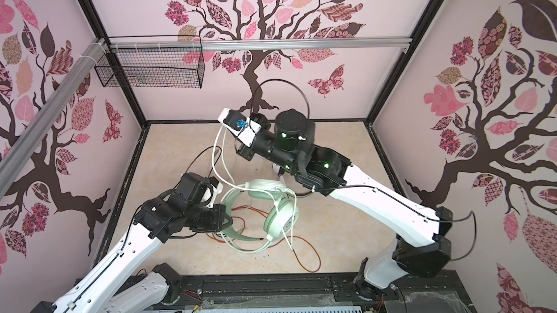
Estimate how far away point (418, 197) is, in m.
0.95
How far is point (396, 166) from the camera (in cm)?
109.8
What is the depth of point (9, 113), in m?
0.57
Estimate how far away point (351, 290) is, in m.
0.75
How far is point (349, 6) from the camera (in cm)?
85.4
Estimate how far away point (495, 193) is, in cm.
65.6
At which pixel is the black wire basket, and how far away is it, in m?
(147, 62), 0.962 m
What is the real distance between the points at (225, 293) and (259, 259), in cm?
14.8
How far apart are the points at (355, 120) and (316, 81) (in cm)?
33.5
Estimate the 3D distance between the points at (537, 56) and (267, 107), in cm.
88.2
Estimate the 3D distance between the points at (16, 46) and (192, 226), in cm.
61.4
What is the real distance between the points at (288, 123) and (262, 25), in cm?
63.5
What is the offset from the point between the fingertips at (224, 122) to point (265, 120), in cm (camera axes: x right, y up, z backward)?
9.8, -0.1, 4.9
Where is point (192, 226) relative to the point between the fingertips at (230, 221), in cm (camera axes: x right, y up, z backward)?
-8.3, 3.0, 12.6
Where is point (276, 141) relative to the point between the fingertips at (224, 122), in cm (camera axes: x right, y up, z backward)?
11.1, -4.8, 13.4
